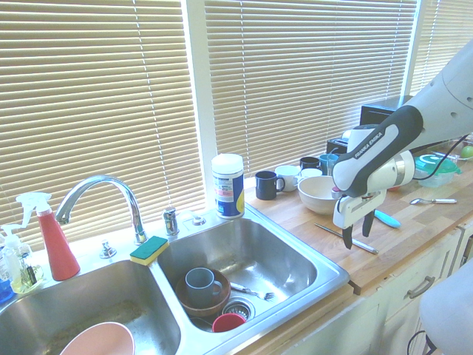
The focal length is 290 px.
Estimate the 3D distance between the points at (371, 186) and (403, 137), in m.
0.156
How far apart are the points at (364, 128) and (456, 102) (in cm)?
27.0
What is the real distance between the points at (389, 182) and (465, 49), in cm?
28.7
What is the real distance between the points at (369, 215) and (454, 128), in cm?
43.3
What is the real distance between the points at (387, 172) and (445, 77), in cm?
22.6
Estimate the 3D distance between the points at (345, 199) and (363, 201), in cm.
7.3
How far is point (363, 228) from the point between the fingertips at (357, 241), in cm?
4.7
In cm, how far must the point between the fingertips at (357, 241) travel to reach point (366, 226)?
5.2
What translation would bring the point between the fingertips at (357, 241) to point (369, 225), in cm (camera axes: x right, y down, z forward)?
3.5, -4.9, -0.5
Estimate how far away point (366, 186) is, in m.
0.611
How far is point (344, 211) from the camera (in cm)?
73.7
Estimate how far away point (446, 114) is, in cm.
44.4
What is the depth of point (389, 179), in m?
0.622
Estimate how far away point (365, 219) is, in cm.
85.7
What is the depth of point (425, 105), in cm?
46.5
